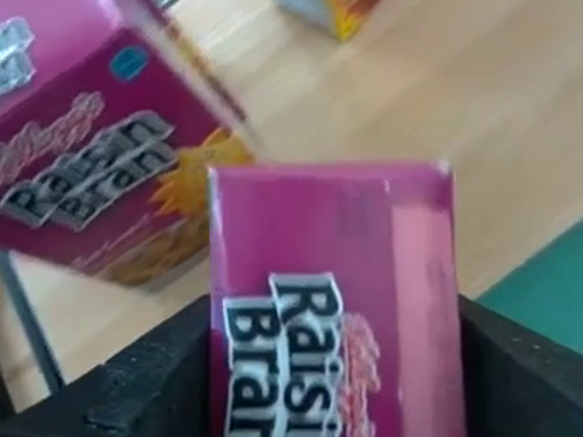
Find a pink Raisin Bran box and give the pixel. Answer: column 333, row 338
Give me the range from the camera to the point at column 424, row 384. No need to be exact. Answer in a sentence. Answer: That's 8 centimetres.
